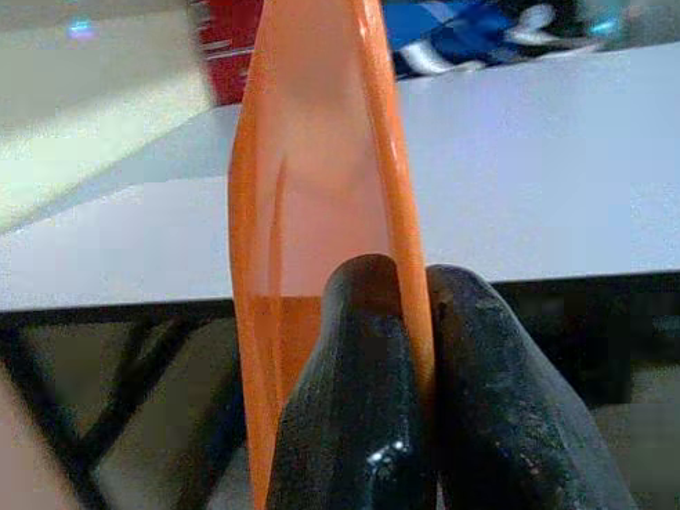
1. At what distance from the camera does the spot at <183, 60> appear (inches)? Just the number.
38.5
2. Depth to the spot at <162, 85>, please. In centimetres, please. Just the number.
92.9
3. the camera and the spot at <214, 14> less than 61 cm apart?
No.
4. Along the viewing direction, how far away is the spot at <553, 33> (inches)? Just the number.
44.3
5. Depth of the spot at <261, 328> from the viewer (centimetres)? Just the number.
19.9
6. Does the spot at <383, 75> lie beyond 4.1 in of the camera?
No.
